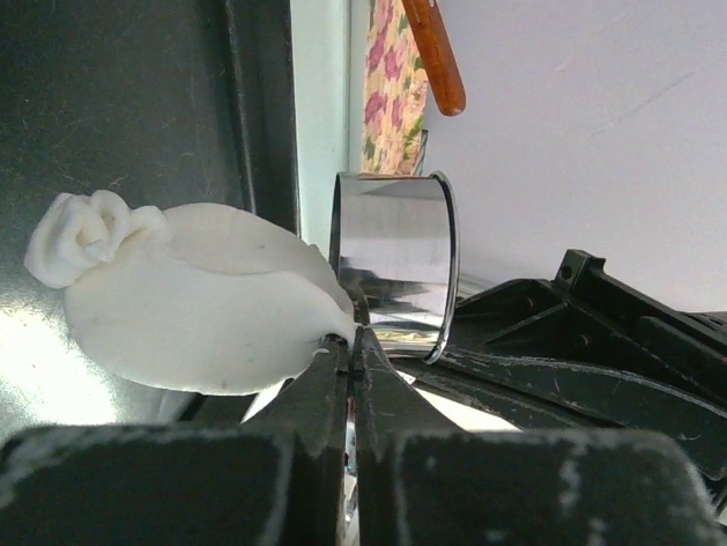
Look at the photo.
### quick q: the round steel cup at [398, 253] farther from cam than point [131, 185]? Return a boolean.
false

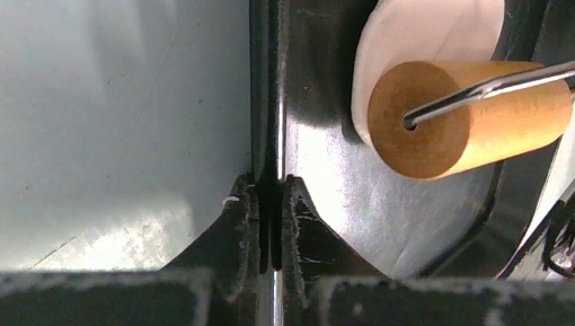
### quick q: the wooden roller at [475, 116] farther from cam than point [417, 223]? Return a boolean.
false

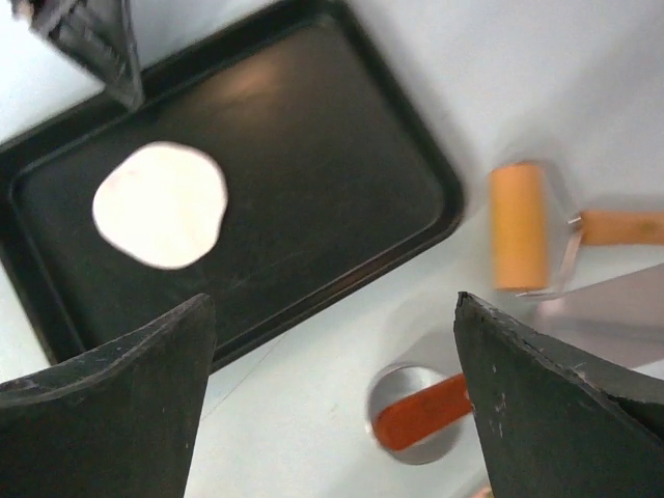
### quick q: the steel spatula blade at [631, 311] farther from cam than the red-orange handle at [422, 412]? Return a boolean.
true

